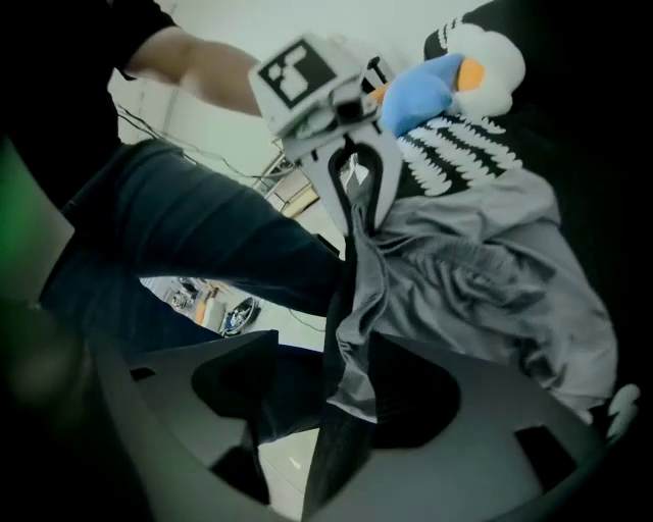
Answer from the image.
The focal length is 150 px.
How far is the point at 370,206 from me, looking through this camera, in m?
About 0.149 metres.
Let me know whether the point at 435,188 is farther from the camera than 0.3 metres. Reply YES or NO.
NO
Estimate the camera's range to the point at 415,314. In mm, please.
133 millimetres, roughly.
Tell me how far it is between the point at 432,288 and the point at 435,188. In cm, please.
My estimate is 17.1 centimetres.
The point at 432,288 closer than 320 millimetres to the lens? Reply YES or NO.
YES
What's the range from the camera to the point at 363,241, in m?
0.152 metres.
